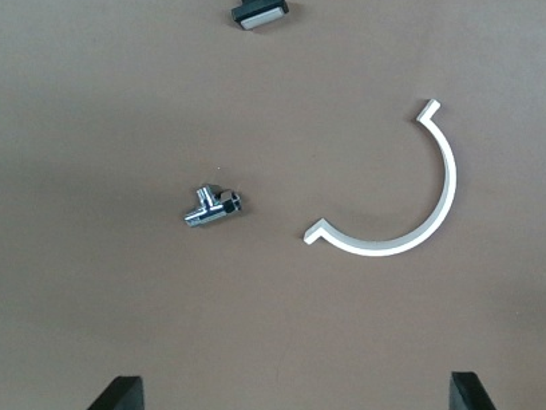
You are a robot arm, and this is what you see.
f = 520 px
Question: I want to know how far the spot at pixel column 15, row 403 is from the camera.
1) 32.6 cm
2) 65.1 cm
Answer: 2

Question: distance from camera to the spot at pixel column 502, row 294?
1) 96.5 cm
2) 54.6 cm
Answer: 2

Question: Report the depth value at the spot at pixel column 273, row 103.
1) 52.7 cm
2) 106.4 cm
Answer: 1

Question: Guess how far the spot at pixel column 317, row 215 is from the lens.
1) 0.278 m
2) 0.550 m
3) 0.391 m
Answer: 2

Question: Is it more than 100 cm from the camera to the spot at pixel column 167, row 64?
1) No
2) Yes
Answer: 1

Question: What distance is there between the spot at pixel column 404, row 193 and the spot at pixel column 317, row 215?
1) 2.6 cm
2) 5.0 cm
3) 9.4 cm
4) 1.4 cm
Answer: 3

